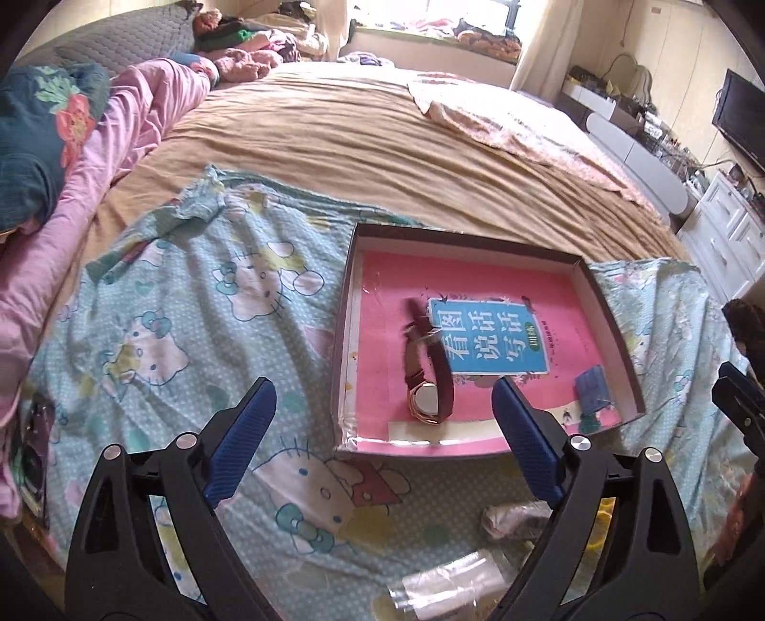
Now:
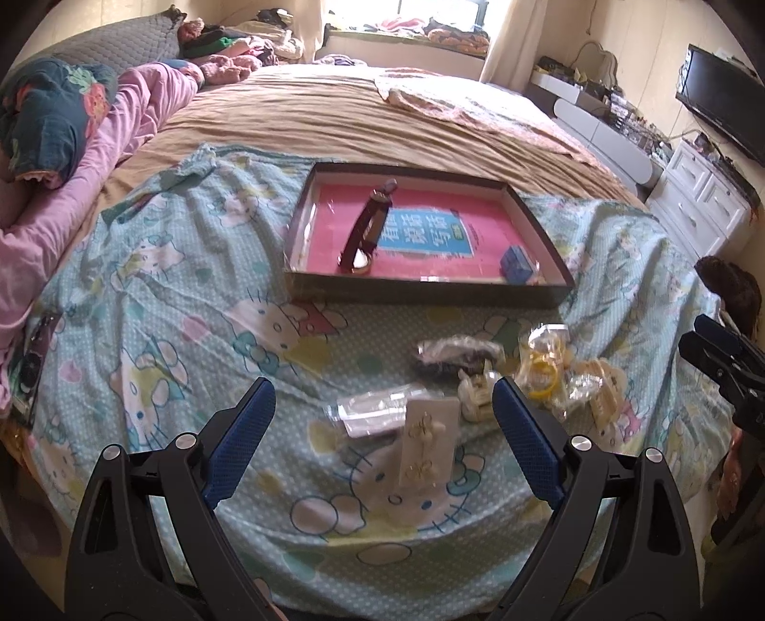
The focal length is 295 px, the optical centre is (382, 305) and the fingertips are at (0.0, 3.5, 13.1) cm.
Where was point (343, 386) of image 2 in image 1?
[407, 560]
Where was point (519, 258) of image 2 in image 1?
[600, 385]
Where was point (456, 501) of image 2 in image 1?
out of view
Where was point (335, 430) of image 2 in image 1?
[404, 611]
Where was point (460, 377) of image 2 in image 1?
[528, 548]
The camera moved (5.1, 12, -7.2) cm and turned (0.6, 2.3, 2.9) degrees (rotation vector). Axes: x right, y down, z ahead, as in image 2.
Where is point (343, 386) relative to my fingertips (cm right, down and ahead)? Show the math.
Same point in image 1: (407, 560)
Lens distortion: too large to triangulate
Depth ≈ 22.0 cm
Right of the camera ≈ -3.0 cm
Down from the camera ≈ 6.3 cm
From the fingertips = (right, down, depth) - fingertips = (-3.0, 6.3, 22.0) - (0.0, 3.5, 13.1) = (-3.0, 2.8, 8.9) cm
Would the fingertips close on that exact spot? no
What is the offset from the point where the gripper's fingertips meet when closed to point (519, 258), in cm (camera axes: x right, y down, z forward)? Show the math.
Same point in image 1: (600, 385)
Lens distortion: too large to triangulate
Depth ≈ 29.4 cm
Right of the camera ≈ 15.0 cm
Down from the camera ≈ -5.1 cm
From the fingertips = (right, down, depth) - fingertips = (15.0, -5.1, 29.4) - (0.0, 3.5, 13.1) = (15.0, -8.6, 16.3) cm
Would the fingertips close on that exact spot? no
